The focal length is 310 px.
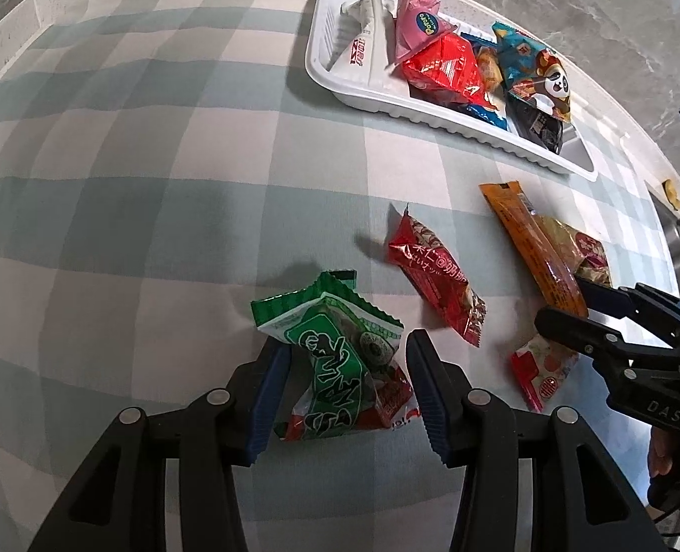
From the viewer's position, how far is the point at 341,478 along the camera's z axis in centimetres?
11.4

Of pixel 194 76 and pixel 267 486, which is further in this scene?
pixel 194 76

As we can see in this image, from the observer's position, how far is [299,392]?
0.122 metres

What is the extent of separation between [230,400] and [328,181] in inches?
4.71

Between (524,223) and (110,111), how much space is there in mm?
279

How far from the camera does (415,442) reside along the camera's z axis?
0.417ft

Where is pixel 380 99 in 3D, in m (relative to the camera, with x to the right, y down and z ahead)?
(0.023, -0.101, 0.156)

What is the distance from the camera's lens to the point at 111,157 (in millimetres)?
128

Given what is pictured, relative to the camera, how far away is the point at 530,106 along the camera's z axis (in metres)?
0.217

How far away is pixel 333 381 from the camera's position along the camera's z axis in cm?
10.1

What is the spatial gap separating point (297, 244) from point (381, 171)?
68 millimetres

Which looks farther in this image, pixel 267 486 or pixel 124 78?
pixel 124 78

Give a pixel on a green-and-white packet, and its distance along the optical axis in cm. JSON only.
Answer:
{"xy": [332, 365], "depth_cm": 10.0}

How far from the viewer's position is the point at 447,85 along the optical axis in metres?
0.167

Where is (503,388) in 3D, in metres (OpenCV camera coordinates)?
(0.090, 0.063, 0.147)

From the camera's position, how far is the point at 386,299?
145mm

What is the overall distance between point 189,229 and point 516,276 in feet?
0.613

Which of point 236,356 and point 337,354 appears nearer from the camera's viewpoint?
point 337,354
